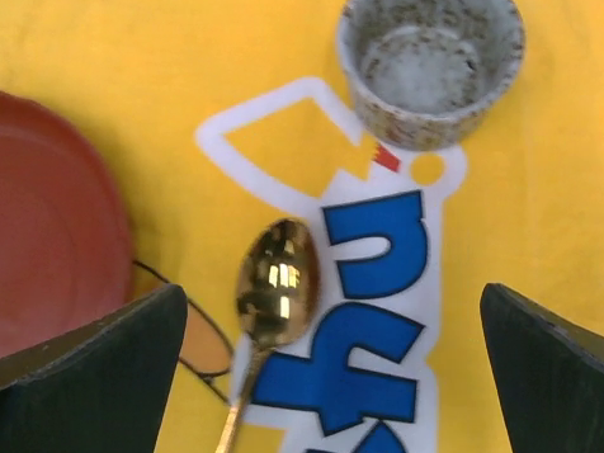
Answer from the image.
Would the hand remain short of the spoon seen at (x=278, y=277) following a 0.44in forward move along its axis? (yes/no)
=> Yes.
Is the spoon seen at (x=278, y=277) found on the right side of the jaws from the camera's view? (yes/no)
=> No.
